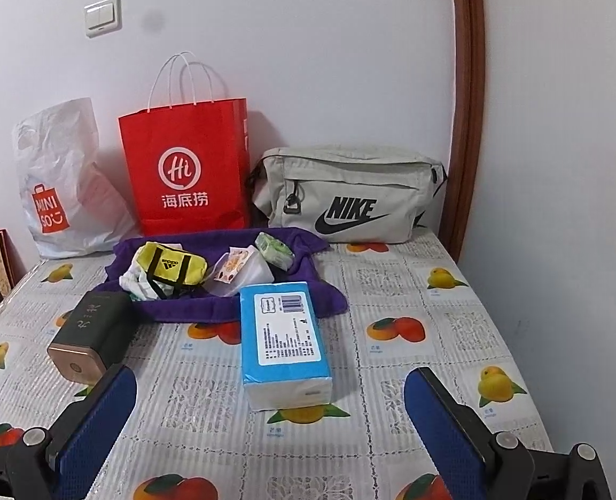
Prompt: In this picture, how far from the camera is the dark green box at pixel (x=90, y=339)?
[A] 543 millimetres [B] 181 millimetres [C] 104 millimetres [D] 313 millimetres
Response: [D]

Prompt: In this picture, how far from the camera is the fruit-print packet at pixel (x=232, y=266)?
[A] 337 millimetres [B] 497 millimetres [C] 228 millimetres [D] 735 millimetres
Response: [B]

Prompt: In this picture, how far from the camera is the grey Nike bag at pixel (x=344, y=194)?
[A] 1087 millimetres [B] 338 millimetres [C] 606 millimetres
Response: [C]

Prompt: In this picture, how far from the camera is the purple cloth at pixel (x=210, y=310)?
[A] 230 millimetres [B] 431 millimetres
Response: [B]

